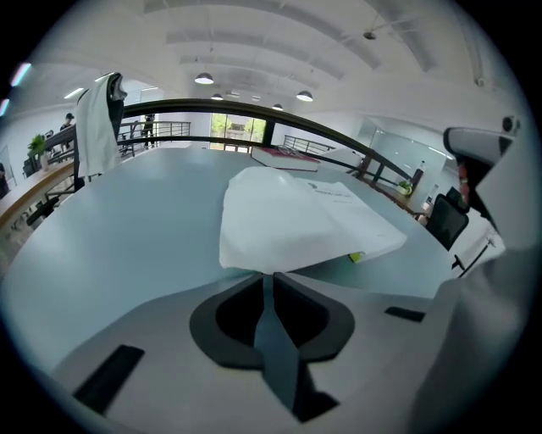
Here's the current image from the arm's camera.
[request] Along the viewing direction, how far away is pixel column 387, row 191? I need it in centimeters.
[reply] Approx. 88.8 centimeters
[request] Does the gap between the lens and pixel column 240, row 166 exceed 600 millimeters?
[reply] No
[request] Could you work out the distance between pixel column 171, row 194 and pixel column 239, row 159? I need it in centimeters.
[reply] Approx. 33.9 centimeters
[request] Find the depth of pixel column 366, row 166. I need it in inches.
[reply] Approx. 111.9 inches
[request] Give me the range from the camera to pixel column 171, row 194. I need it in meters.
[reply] Approx. 0.221 meters
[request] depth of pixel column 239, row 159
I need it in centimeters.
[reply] Approx. 49.7 centimeters
